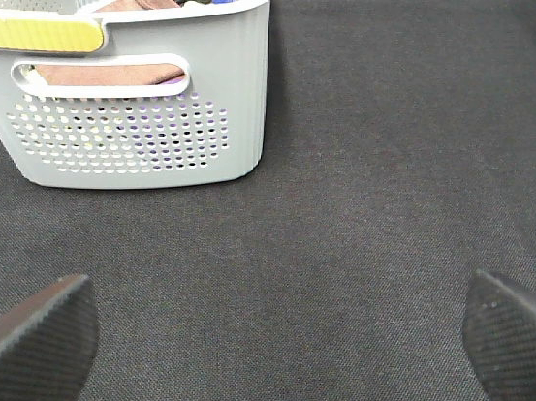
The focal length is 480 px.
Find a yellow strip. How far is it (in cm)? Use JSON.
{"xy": [35, 32], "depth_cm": 29.0}
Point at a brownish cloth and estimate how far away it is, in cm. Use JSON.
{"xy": [103, 71], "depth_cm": 34.3}
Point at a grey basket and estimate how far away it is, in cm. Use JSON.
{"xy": [138, 114], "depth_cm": 35.7}
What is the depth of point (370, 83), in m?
0.543
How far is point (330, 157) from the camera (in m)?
0.469
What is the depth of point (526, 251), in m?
0.408
